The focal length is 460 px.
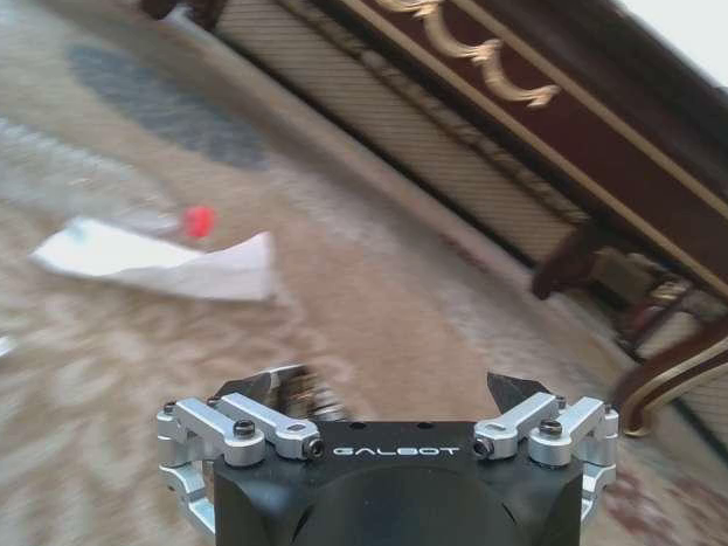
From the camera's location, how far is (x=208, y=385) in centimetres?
34.1

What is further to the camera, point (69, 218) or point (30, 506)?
point (69, 218)

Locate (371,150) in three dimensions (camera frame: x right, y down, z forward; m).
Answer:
(0.029, -0.510, 1.909)

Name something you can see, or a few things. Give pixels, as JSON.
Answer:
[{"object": "paper", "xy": [165, 256]}, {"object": "wrapper", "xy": [314, 399]}]

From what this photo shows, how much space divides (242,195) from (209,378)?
0.40 meters

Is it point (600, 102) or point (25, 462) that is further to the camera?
point (600, 102)

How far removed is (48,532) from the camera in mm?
207

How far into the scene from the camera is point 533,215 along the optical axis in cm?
190.0

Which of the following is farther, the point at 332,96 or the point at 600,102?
the point at 332,96

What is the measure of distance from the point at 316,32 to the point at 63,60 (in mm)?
1251

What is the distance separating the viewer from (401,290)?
771mm

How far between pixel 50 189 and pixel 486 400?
551 mm

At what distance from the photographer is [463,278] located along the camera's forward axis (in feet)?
3.65

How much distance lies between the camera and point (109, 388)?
0.29 m

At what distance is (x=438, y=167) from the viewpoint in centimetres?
187.9

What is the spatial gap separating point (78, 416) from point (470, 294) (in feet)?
2.87

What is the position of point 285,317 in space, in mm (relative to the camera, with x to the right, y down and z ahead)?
(-83, 47, 484)

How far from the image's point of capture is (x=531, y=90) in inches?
27.83
